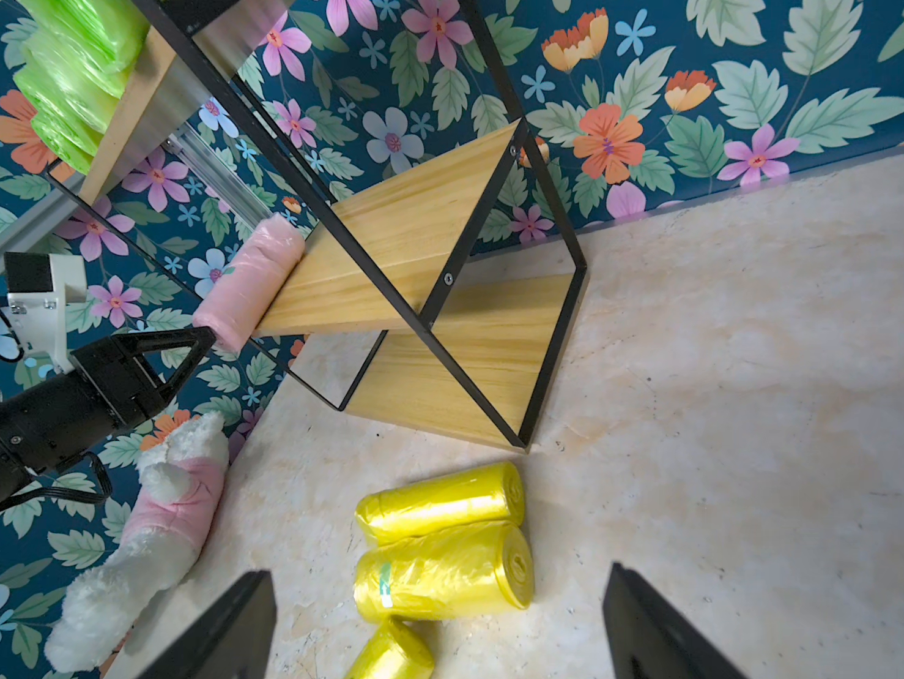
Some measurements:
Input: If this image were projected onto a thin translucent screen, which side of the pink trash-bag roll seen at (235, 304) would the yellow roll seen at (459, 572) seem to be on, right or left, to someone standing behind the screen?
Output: left
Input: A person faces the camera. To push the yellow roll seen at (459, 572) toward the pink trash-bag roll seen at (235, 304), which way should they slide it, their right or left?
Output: right
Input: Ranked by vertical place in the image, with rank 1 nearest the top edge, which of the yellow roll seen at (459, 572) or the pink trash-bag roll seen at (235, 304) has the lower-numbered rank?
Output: the pink trash-bag roll
